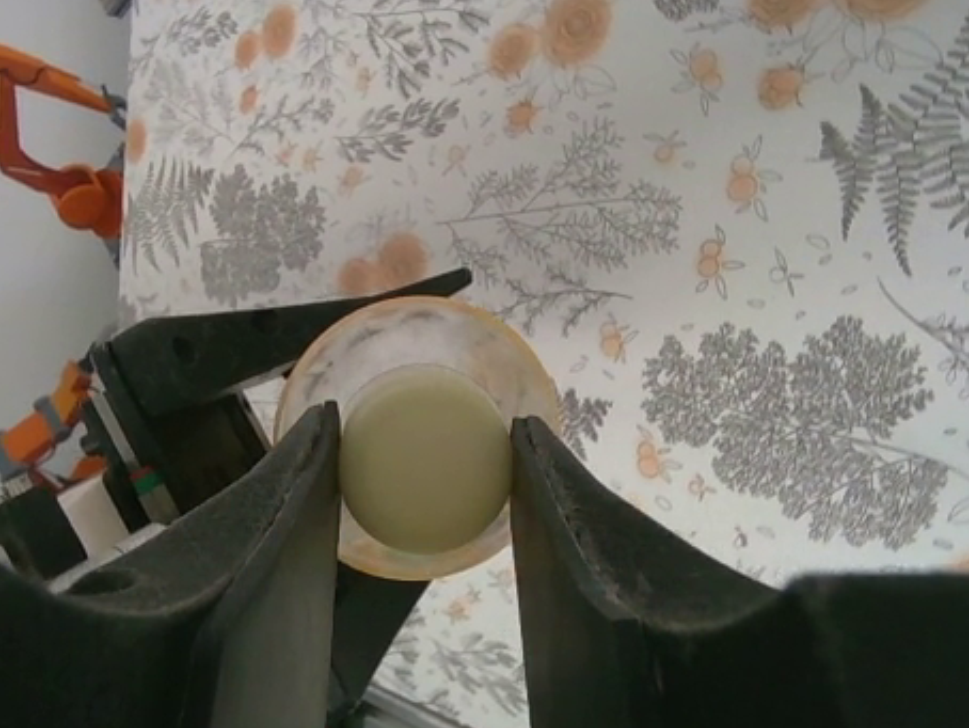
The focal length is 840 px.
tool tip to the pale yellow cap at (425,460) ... 0.6 inches
